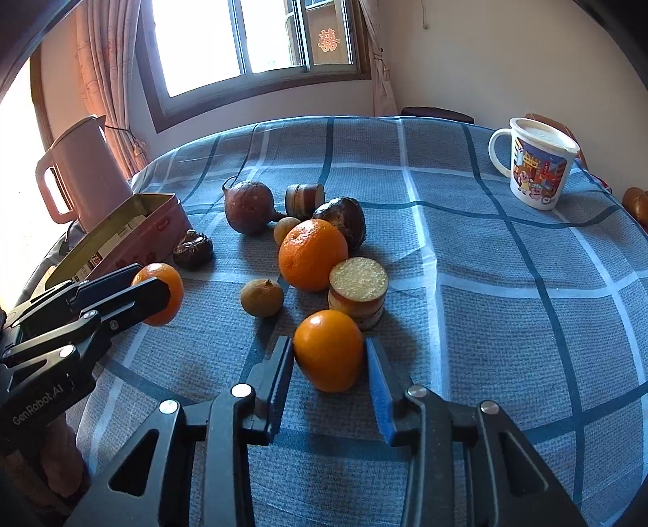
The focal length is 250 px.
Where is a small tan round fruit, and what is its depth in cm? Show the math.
Pixel: (262, 295)
Endpoints: (239, 297), (283, 297)
Size in the image = 283 - 239 = 44 px
Actual size ≈ 2.7 cm
Distance = focal length * actual size / size in the image = 250 * 2.7 / 44 = 15.3 cm
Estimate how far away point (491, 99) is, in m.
1.354
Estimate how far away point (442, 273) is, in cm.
15.5
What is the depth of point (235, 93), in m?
1.005
